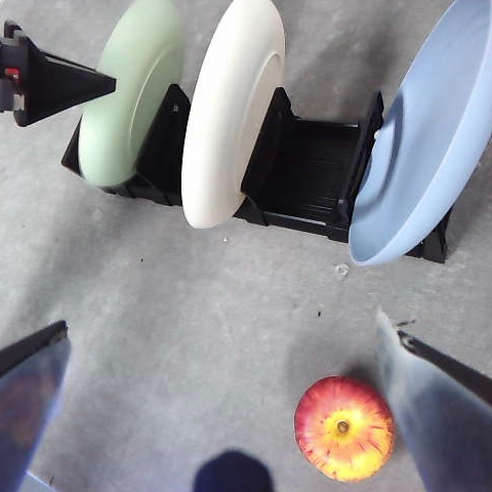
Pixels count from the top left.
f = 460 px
<question>how much to nudge the hand left or right for the apple @ column 344, row 420</question>
<answer>Lining my fingers up with the apple @ column 344, row 420 takes a sideways move of 8.3cm right.</answer>
<question>Can you tell me how I should move the hand, sideways, vertically and forward or back, to get to the plate @ column 240, row 79?</question>
<answer>Reaching the plate @ column 240, row 79 means the fingers travel 1.0cm right, 6.3cm up and 21.8cm forward.</answer>
<question>Is the gripper going to be short of the apple @ column 344, row 420 even after moving 20cm in the direction it points? Write 1 for yes and 0 for no.</question>
<answer>0</answer>
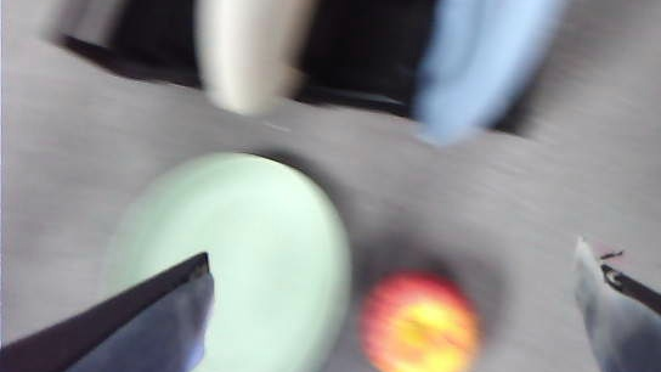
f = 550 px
<question>how much to nudge the hand left or right for the apple</question>
<answer>Lining my fingers up with the apple takes a sideways move of 1.3cm right.</answer>
<question>Is the gripper going to be short of the apple even after moving 32cm in the direction it points? Write 1 for yes and 0 for no.</question>
<answer>0</answer>
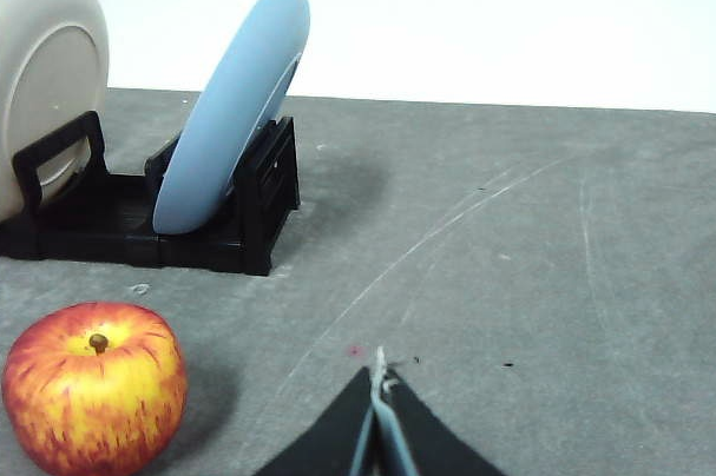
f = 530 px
<question>how much to nudge the hand left or right for the plate @ column 242, row 97</question>
<answer>Lining my fingers up with the plate @ column 242, row 97 takes a sideways move of 7.4cm left.</answer>
<question>Is the gripper going to be short of the apple even after moving 10cm in the direction it points? Write 1 for yes and 0 for no.</question>
<answer>0</answer>
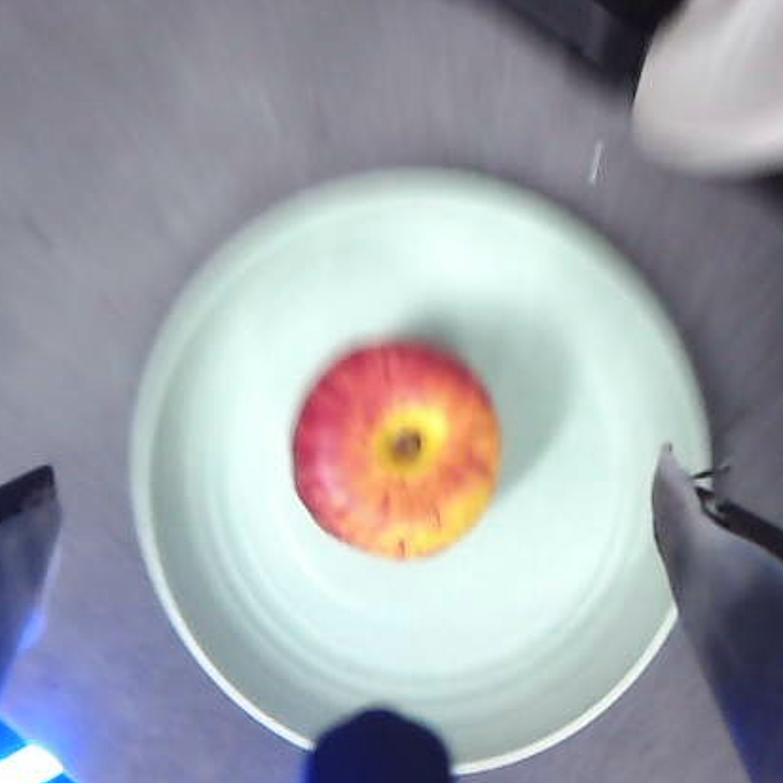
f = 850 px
<question>how much to nudge the hand left or right for the green plate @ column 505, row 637</question>
<answer>Lining my fingers up with the green plate takes a sideways move of 5.0cm right.</answer>
<question>Is the gripper going to be short of the green plate even after moving 27cm in the direction it points? Write 1 for yes and 0 for no.</question>
<answer>0</answer>
